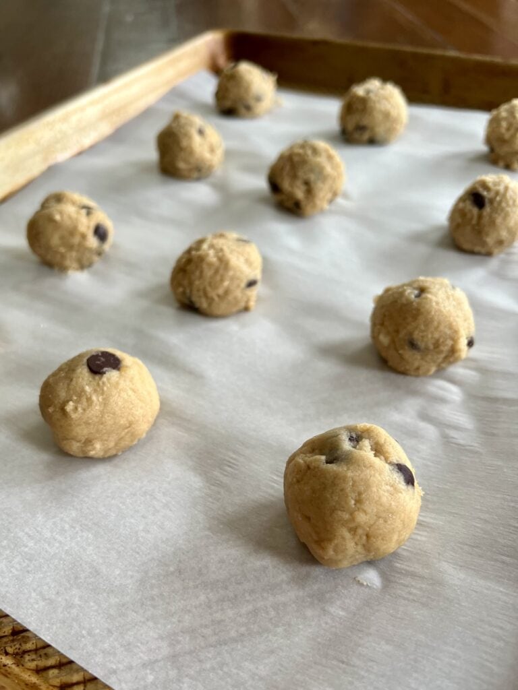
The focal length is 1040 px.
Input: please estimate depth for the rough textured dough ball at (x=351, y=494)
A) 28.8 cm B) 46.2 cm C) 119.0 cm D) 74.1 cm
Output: A
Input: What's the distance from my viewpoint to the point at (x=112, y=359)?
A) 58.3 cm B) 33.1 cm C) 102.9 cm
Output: B
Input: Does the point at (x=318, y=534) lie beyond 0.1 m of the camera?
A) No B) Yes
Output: B
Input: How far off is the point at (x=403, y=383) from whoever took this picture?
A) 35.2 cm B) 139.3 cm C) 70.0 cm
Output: A
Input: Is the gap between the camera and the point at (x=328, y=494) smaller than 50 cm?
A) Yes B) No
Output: A
